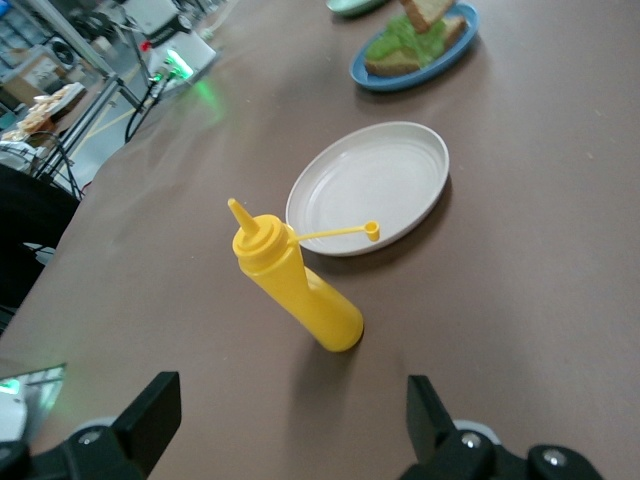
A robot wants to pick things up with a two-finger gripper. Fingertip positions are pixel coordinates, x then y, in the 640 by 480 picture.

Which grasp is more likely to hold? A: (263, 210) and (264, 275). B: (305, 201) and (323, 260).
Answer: A

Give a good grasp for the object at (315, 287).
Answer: [[219, 256], [307, 226]]

